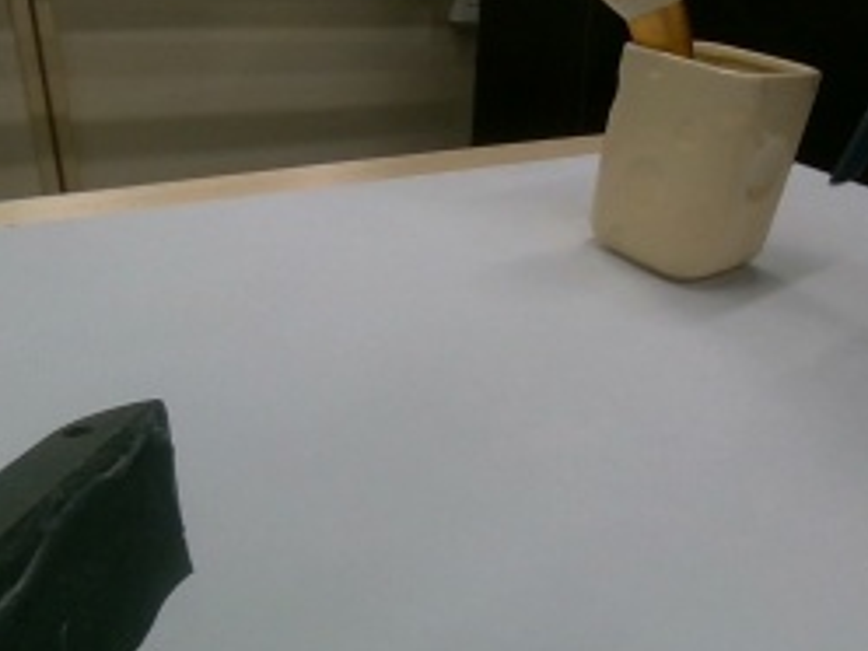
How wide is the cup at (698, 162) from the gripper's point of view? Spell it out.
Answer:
Ninety-seven millimetres
